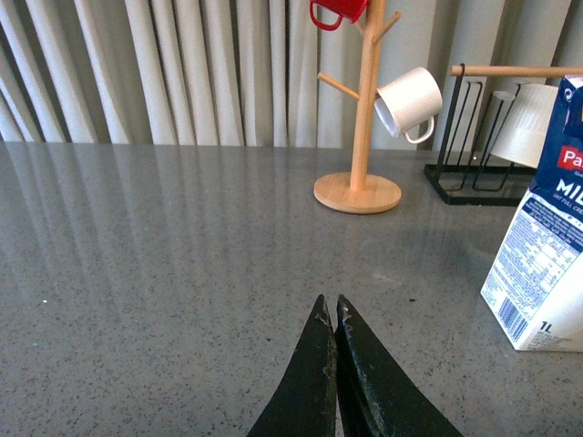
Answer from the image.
Question: Camera-to-point at (318,341) range? Answer in a sentence.
Answer: The z-distance from the camera to the point at (318,341) is 7.8 cm.

Question: What is the Euclidean distance between the milk located at (547,246) and the small white cup located at (408,103)? Answer in a sentence.
Answer: The milk located at (547,246) and the small white cup located at (408,103) are 25.2 cm apart.

Question: farther from camera: the milk located at (547,246) than the small white cup located at (408,103)?
Answer: No.

